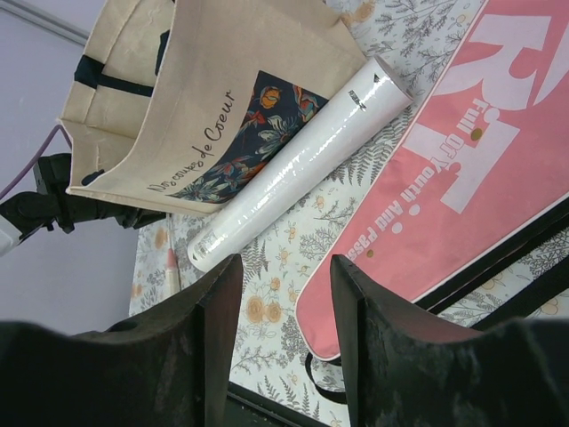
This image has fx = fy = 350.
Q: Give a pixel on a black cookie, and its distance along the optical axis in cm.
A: I can't see the black cookie here.
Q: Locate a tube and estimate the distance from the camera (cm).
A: x=298, y=165, 42.4cm
